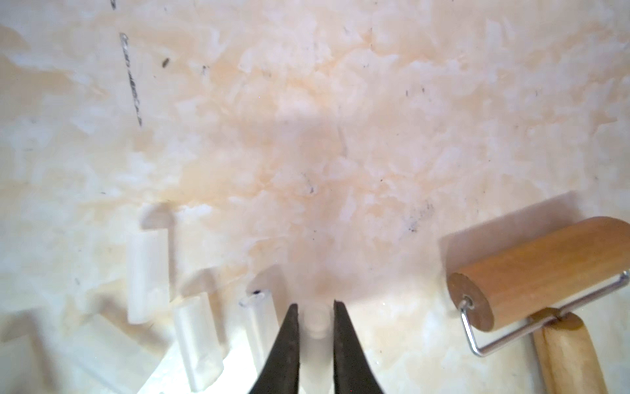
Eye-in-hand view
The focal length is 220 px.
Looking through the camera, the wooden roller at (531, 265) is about 113 mm away.
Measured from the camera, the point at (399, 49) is 131 mm away.
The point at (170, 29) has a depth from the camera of 110 mm.
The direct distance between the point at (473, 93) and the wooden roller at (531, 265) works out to 97 mm.
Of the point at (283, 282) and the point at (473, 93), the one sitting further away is the point at (473, 93).
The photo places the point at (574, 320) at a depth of 121 mm.
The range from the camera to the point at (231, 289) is 112 mm.
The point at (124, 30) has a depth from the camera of 107 mm.
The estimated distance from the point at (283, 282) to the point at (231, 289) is 26 mm.
